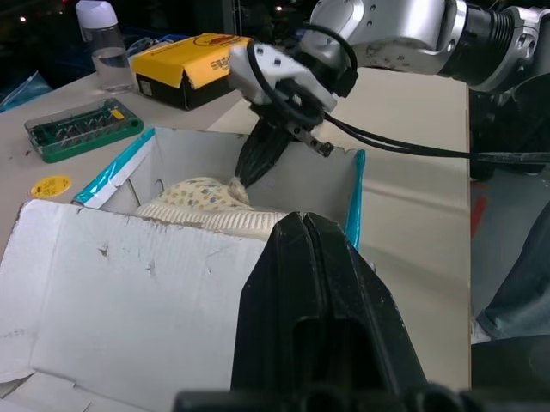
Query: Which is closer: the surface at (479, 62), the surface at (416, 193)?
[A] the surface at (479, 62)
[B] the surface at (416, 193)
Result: [A] the surface at (479, 62)
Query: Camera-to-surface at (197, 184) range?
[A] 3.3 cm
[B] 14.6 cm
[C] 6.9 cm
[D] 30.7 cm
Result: [D] 30.7 cm
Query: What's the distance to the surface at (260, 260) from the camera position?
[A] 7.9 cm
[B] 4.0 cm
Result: [A] 7.9 cm
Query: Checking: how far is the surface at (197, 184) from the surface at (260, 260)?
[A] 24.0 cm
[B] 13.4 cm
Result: [A] 24.0 cm
